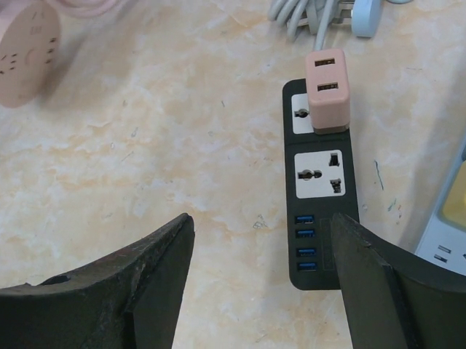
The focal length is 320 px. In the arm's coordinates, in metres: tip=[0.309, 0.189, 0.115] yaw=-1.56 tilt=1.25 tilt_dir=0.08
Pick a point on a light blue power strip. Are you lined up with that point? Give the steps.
Light blue power strip: at (464, 251)
Where the gripper would land if lowered straight down: (287, 243)
Error right in the picture: about 0.110 m
Error up in the picture: about -0.008 m
Picture right, in the arm's axes = (cos(yaw), sin(yaw)) = (cos(-1.56), sin(-1.56)) = (0.011, -1.000)
Picture up, in the arm's axes = (-sin(yaw), cos(yaw)) = (1.000, 0.011)
Move = error right * picture right + error up * picture up = 0.110 * (0.011, -1.000) + (-0.008) * (1.000, 0.011) = (-0.007, -0.110) m
Target = tip + move = (0.309, 0.189) + (-0.007, -0.110) = (0.302, 0.079) m
Distance to move = sqrt((-0.007)^2 + (-0.110)^2) = 0.110 m
Lined up (within 0.02 m)? 0.110 >= 0.02, so no
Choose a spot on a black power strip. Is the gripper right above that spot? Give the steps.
Black power strip: at (310, 211)
Where the gripper would land if lowered straight down: (287, 243)
Error right in the picture: about 0.017 m
Error up in the picture: about 0.022 m
Picture right, in the arm's axes = (cos(yaw), sin(yaw)) = (cos(-1.56), sin(-1.56)) = (0.011, -1.000)
Picture up, in the arm's axes = (-sin(yaw), cos(yaw)) = (1.000, 0.011)
Move = error right * picture right + error up * picture up = 0.017 * (0.011, -1.000) + 0.022 * (1.000, 0.011) = (0.022, -0.017) m
Target = tip + move = (0.309, 0.189) + (0.022, -0.017) = (0.331, 0.172) m
Distance to move = sqrt(0.022^2 + (-0.017)^2) = 0.028 m
Lined up (within 0.02 m)? 0.028 >= 0.02, so no
